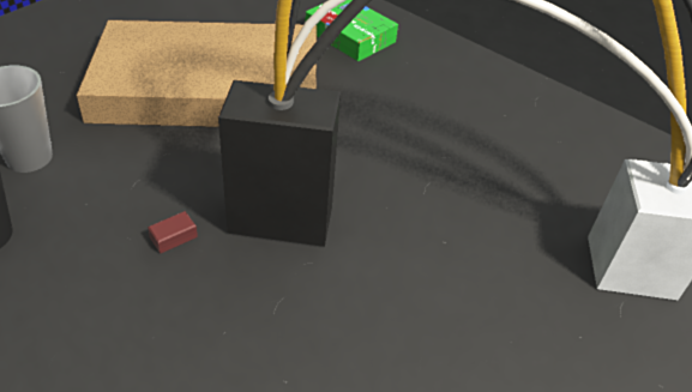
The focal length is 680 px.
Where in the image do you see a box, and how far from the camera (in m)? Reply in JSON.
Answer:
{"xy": [360, 32], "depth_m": 0.859}

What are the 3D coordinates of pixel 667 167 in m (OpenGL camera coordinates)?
(0.266, 0.024, -0.595)

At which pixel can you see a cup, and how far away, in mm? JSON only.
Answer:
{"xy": [17, 119], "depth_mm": 630}

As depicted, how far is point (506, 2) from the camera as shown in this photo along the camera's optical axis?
256.8cm

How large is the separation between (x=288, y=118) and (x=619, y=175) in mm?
290

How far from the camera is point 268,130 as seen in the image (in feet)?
1.796

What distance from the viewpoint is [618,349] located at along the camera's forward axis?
58.5 cm

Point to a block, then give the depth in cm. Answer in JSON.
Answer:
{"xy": [173, 231], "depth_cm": 61.7}

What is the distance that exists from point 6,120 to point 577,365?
21.75 inches

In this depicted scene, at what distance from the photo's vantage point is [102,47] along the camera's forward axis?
783 mm

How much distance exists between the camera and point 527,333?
0.589 m

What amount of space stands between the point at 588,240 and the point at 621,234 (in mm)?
86

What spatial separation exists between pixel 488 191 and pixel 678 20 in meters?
2.184

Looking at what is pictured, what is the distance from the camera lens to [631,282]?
61.5cm

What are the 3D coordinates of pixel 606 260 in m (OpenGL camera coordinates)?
(0.224, -0.056, -0.614)

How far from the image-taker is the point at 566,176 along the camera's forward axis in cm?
73.3

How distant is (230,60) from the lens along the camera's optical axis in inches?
30.67
